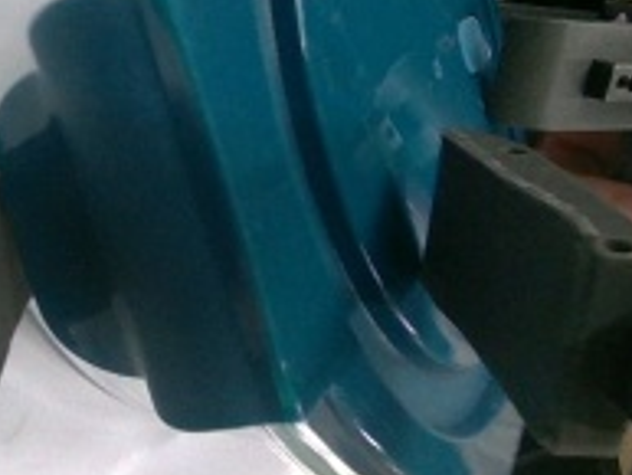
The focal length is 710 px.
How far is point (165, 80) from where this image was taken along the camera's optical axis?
7.0 centimetres

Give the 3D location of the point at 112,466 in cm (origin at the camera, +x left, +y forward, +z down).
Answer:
(4.1, 14.1, 4.7)

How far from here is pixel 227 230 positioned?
0.075m

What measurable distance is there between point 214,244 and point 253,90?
1.8cm

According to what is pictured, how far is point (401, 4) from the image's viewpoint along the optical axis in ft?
0.398

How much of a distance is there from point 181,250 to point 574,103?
0.383ft

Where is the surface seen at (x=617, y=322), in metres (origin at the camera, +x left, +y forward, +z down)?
(-0.028, 0.075, 0.008)

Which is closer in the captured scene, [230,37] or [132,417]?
[230,37]

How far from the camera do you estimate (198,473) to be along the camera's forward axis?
0.163m

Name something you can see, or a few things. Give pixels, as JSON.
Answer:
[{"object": "lid", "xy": [374, 460]}]

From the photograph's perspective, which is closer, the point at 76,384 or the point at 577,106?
the point at 76,384

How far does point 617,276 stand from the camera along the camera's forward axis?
2.88 inches

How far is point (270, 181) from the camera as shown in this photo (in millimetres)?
81

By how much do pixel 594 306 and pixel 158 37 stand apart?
0.163 feet

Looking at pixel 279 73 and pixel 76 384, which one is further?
pixel 76 384

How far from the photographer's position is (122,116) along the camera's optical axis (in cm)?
7.2

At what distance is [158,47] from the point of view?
0.069m

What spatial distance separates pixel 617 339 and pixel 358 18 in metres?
0.056
